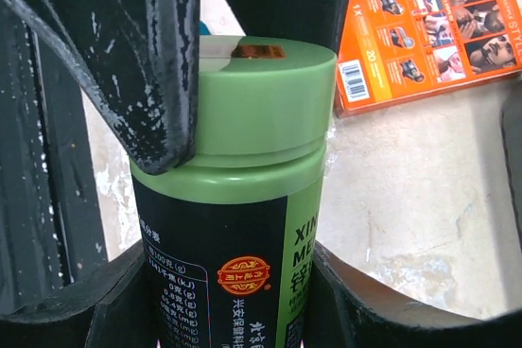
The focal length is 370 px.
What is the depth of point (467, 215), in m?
0.329
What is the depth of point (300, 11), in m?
0.096
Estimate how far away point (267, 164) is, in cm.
7.7
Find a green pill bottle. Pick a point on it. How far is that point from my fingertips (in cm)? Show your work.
Where the fingertips would meet: at (230, 238), depth ≈ 14.9 cm
Green pill bottle: at (228, 218), depth ≈ 8.1 cm
Forward = object depth - fingertip depth = 8.1 - 14.9 = -6.8 cm
Right of the fingertips ≈ 0.0 cm
Down from the fingertips ≈ -1.2 cm
Straight-line distance = sqrt(forward^2 + right^2 + down^2) = sqrt((-6.8)^2 + 0.0^2 + (-1.2)^2) = 6.9 cm
